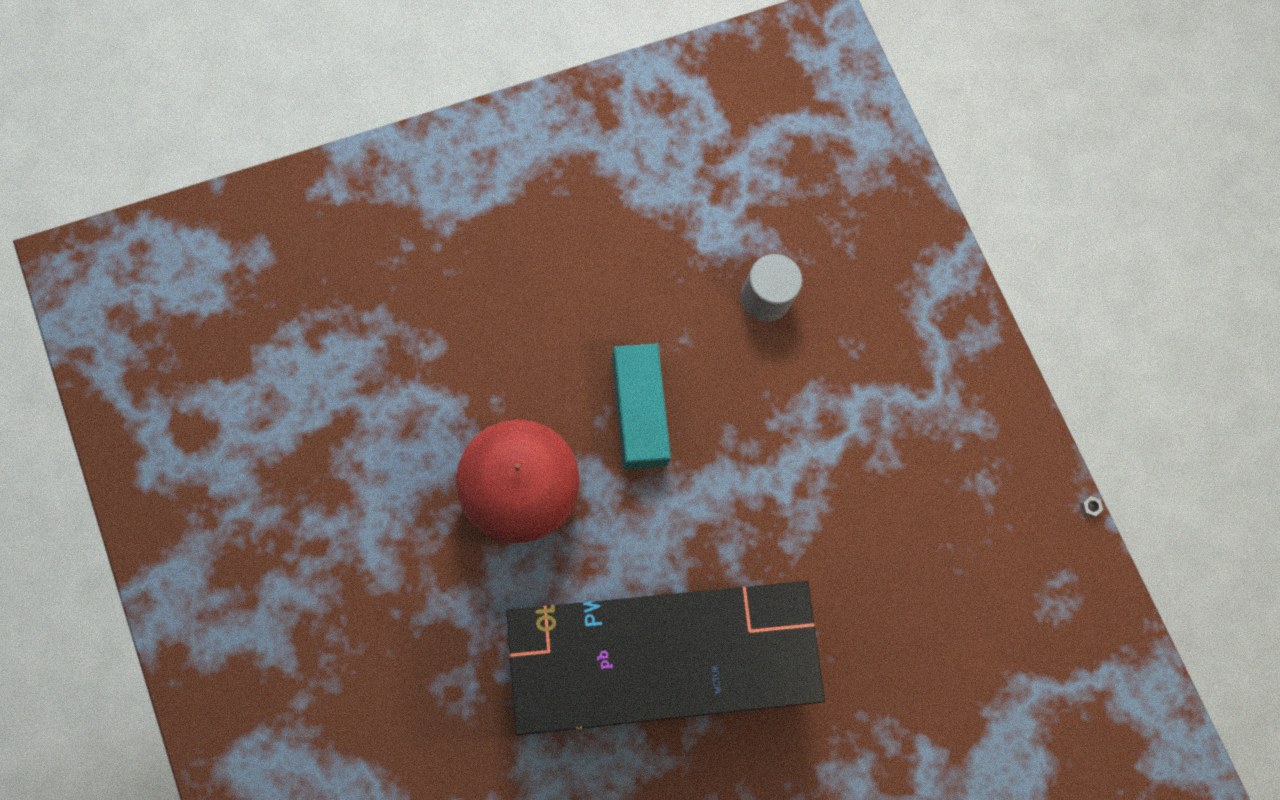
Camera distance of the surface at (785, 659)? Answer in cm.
about 76.4 cm
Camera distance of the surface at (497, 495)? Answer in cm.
about 77.4 cm
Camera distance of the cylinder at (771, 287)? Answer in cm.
about 86.1 cm
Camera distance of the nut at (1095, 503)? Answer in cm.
about 88.0 cm
